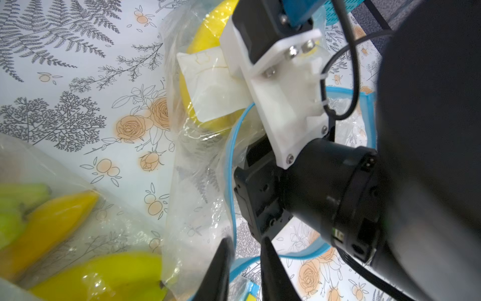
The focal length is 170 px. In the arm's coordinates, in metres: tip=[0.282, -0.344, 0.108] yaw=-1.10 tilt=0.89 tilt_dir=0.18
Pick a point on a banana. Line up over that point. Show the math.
Banana: pixel (212, 28)
Going straight down, the gripper lands at: (214, 234)
Offset right in the image: about -0.027 m
Offset up in the image: about 0.157 m
Image right, in the arm's axes = (cos(yaw), sin(yaw)) = (cos(-1.10), sin(-1.10)) = (0.454, -0.891)
Image up, in the arm's axes = (-sin(yaw), cos(yaw)) = (0.891, 0.454)
Move = offset right * image right + offset up * image up = -0.027 * (0.454, -0.891) + 0.157 * (0.891, 0.454) = (0.128, 0.095) m
New position = tip + move = (0.282, -0.344) + (0.128, 0.095) = (0.410, -0.249) m
Length of the move = sqrt(0.128^2 + 0.095^2) = 0.159 m
Lined up to begin with (within 0.02 m)? 0.159 >= 0.02, so no
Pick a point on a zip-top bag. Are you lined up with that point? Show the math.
Zip-top bag: pixel (198, 182)
Going straight down, the gripper lands at: (214, 234)
Offset right in the image: about -0.022 m
Offset up in the image: about 0.048 m
Image right, in the arm's axes = (cos(yaw), sin(yaw)) = (cos(-1.10), sin(-1.10)) = (0.454, -0.891)
Image up, in the arm's axes = (-sin(yaw), cos(yaw)) = (0.891, 0.454)
Move = offset right * image right + offset up * image up = -0.022 * (0.454, -0.891) + 0.048 * (0.891, 0.454) = (0.033, 0.041) m
New position = tip + move = (0.282, -0.344) + (0.033, 0.041) = (0.315, -0.303) m
Length of the move = sqrt(0.033^2 + 0.041^2) = 0.053 m
Lined up (within 0.02 m)? 0.053 >= 0.02, so no
